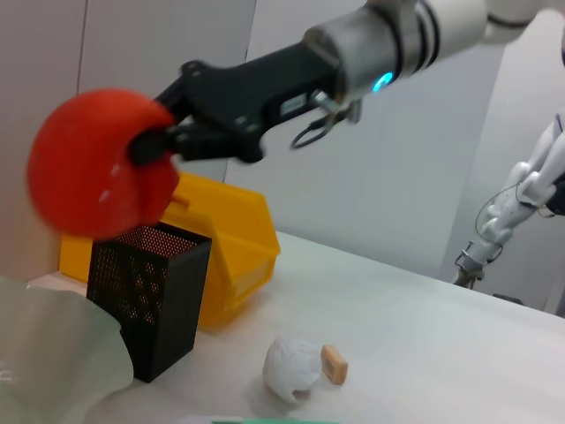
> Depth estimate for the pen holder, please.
Approximately 42.0 cm
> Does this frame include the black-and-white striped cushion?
No
